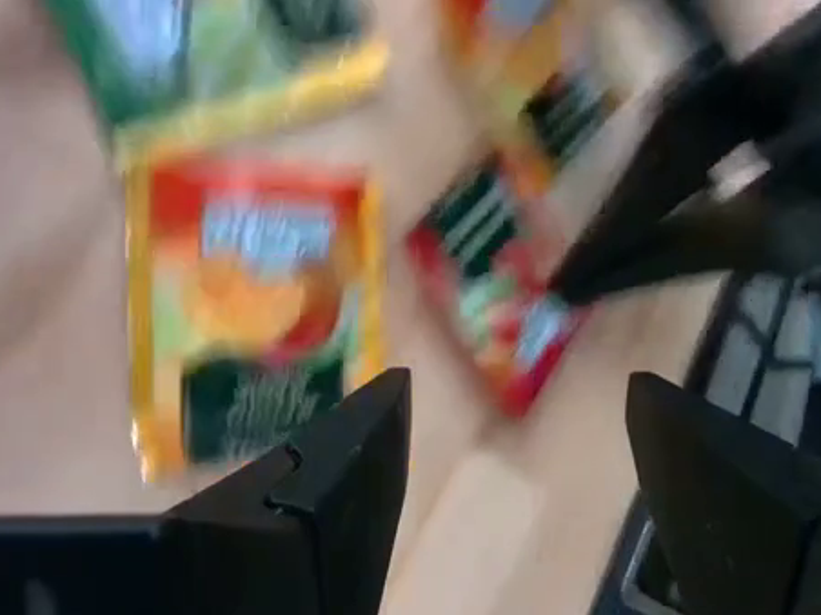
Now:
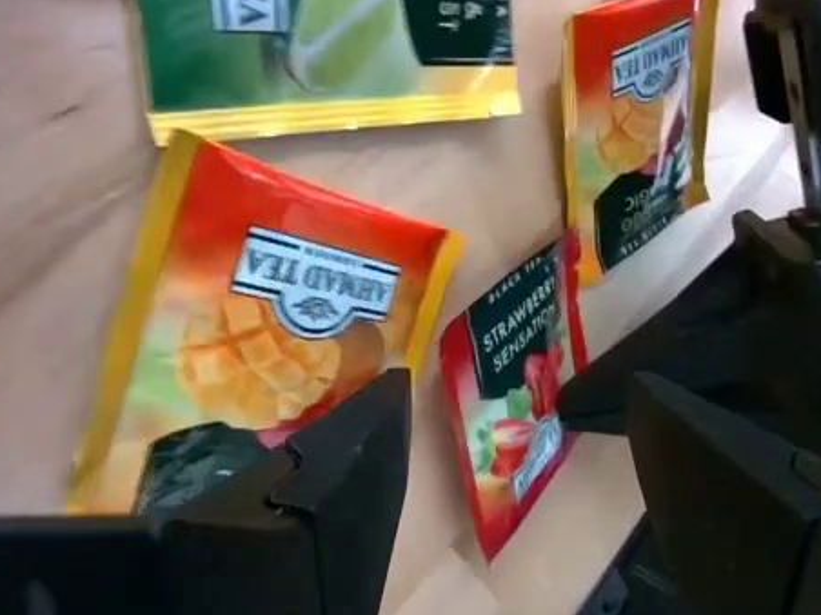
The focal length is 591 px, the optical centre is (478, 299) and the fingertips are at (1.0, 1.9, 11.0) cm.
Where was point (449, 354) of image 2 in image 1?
[421, 249]
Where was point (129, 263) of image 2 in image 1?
[126, 258]
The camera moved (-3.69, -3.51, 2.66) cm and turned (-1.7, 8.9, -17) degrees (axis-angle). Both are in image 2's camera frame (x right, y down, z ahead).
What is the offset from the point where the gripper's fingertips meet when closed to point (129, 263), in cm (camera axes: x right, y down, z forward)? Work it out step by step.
Match in image 1: (126, 258)
Lens distortion: small
Without the rotation = (126, 258) rotated by (1.7, -8.9, 17) degrees = (22, 107)
Parallax in y = 107 - 263 = -156 px
Pixels from centre = 107 - 299 = -192 px
Depth = (focal length * move down - pixels from centre * move ahead) / parallax = (591 * (-3.51) - (-192) * 2.66) / (-156) = (-2074.41 - (-510.72)) / (-156) = -1563.69 / (-156) = 10.0 cm
Right of the camera = (x - centre x) * depth / focal length = (129 - 478) * 10.0 / 591 = -5.9 cm
Down from the camera = (y - centre y) * depth / focal length = (263 - 299) * 10.0 / 591 = -0.6 cm
Offset = (right, down, depth) - fingertips = (-5.9, -0.6, 10.0) - (1.0, 1.9, 11.0) = (-6.9, -2.5, -1.0) cm
Is that point where the fingertips would close? no
